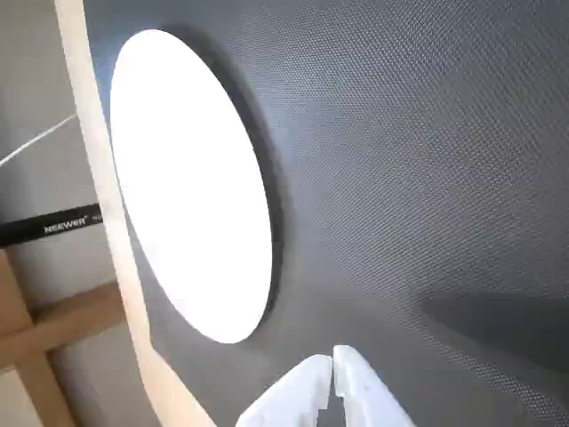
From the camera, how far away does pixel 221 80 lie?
17.3 centimetres

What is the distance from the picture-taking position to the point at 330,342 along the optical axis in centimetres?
17.9

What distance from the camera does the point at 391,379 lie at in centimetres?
16.1
